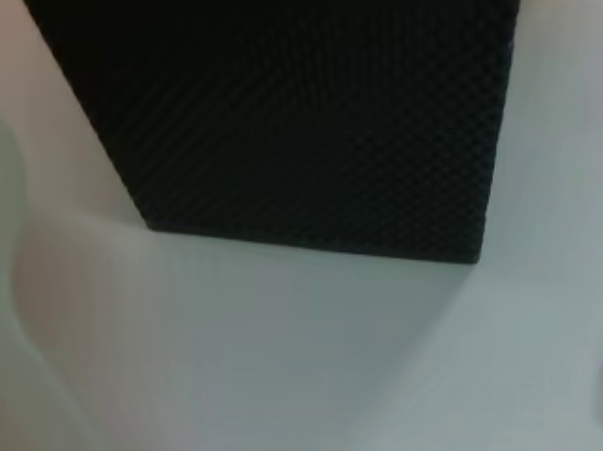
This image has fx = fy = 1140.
What's the distance from my viewpoint to the spot at (454, 165)? Measure in millimetres.
Its depth is about 202 millimetres.
What's the distance from my viewpoint to the spot at (165, 294)? Measure in millimetres.
Its depth is about 247 millimetres.
What's the distance from my viewpoint to the spot at (145, 339)? Measure in millimetres.
Its depth is about 244 millimetres.
What's the distance from my viewpoint to the spot at (132, 96)? Measure in millimetres.
Its depth is about 195 millimetres.
